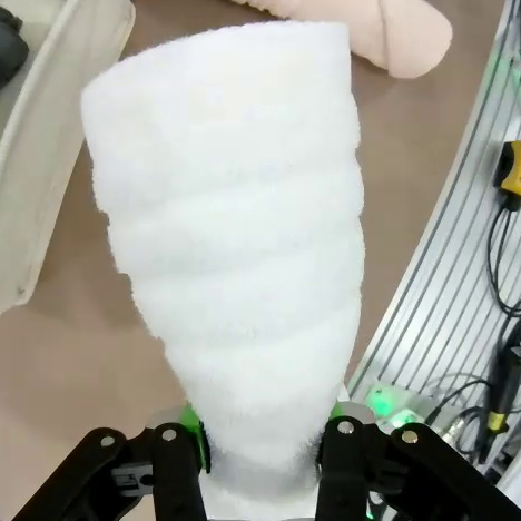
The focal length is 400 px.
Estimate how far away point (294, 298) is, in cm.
9.3
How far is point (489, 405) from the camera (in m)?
0.634
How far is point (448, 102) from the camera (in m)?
0.358
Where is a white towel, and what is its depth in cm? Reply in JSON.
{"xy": [223, 130], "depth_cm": 7.6}
